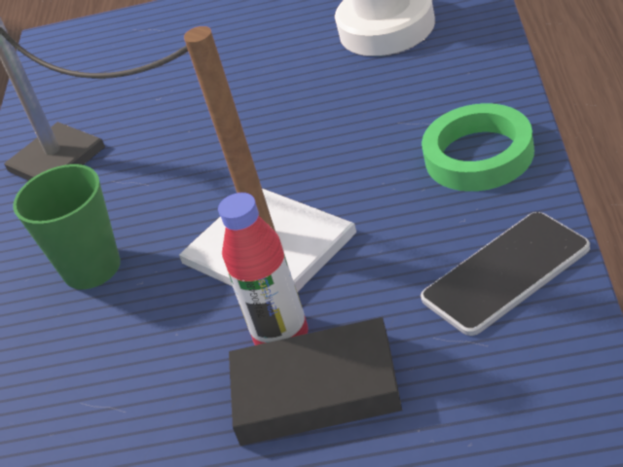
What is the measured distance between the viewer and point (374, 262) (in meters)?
1.070

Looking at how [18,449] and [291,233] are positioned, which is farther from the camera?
[291,233]

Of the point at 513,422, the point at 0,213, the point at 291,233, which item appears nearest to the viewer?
the point at 513,422

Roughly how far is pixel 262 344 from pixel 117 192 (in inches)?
12.98

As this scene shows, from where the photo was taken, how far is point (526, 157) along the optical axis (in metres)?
1.112

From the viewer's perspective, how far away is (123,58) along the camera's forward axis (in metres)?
1.442

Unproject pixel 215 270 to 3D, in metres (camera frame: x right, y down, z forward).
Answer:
(-0.089, 0.035, 1.089)

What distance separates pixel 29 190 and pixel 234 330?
0.246 meters

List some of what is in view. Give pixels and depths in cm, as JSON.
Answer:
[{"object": "phone", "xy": [504, 272], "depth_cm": 101.2}, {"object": "cup", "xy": [75, 233], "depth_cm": 107.6}]

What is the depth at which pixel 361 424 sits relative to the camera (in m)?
0.933

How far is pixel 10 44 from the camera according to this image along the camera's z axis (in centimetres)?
120.4

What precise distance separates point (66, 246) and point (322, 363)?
284 mm

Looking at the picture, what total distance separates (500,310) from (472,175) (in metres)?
0.169

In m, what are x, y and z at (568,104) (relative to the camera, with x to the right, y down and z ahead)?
(0.486, -0.244, 2.217)

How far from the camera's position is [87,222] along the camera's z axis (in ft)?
3.533

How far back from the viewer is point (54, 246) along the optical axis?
3.558 feet

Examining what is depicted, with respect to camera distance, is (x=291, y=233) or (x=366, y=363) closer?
(x=366, y=363)

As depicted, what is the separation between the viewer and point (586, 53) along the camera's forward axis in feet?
7.626
